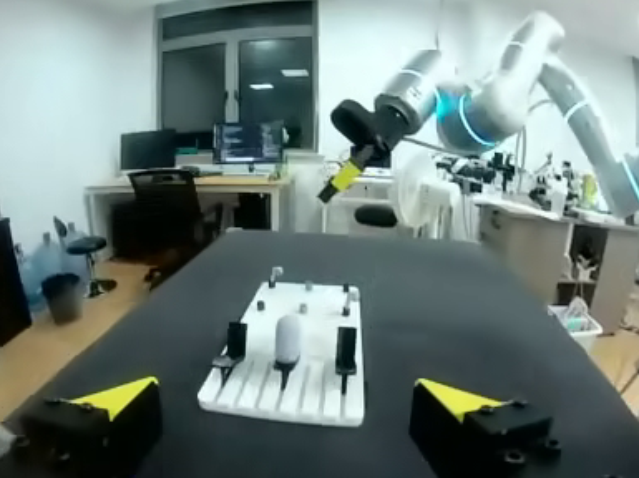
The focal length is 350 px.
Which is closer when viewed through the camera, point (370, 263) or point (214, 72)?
point (370, 263)

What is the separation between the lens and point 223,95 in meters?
3.082

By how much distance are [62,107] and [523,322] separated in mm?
3024

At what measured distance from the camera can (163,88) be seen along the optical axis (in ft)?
10.218

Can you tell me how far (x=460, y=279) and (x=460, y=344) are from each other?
23.9 cm

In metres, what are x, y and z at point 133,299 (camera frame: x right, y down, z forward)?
(-1.241, 0.400, 2.082)

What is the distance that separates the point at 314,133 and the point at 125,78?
6.321 feet

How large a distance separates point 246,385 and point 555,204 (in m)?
1.867

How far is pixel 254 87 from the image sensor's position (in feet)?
9.940

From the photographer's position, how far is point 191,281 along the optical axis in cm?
58.1

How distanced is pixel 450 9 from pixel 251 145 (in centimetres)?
218.4

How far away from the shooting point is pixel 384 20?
8.590 feet

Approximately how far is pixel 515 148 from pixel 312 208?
73.90 inches

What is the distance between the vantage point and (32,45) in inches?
62.74

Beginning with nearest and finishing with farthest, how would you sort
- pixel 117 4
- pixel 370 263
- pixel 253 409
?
pixel 253 409 < pixel 370 263 < pixel 117 4

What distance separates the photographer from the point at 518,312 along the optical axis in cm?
49.2

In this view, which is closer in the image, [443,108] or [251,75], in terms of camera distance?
[443,108]

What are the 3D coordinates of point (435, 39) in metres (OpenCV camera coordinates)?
(1.056, -1.754, 2.593)

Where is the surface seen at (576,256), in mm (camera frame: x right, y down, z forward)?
(1462, 75, 1581)

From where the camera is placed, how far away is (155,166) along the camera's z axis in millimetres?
2705

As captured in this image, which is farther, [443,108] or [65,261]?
[65,261]

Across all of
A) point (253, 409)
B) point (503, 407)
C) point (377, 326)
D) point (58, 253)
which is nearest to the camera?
point (503, 407)

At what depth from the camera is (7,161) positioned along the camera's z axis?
5.195 feet
